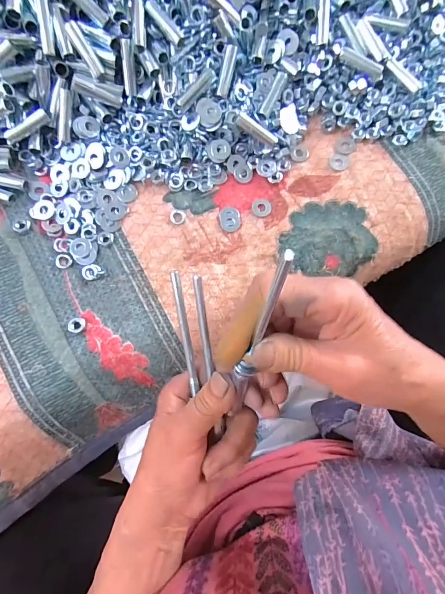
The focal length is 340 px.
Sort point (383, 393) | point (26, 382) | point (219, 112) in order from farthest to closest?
point (219, 112), point (26, 382), point (383, 393)

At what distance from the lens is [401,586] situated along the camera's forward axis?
0.167 meters

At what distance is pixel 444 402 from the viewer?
201mm

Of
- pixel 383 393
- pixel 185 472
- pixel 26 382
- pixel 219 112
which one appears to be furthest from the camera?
pixel 219 112

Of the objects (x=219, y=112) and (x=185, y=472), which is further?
(x=219, y=112)

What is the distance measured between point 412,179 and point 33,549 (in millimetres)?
575

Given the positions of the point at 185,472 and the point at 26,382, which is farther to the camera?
the point at 26,382

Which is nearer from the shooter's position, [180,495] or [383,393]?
[383,393]

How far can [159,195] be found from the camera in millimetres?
329

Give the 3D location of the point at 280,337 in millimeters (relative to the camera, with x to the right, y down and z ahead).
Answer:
(34, 24, 203)

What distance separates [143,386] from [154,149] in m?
0.224

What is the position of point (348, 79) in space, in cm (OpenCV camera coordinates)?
(12.3, -21.2, 33.6)

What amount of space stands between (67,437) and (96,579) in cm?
11.4

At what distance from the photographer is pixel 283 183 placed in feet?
1.116

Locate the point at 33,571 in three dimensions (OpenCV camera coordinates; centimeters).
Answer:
(-21.4, 31.1, 39.0)

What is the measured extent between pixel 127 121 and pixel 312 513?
35.3 cm

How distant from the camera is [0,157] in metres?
0.319

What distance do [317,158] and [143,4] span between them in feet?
0.667

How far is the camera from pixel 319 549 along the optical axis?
20.3 centimetres

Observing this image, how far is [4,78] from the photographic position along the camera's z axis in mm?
295

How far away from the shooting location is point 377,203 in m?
0.331

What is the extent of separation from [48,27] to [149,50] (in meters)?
0.085

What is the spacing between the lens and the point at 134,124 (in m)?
0.323
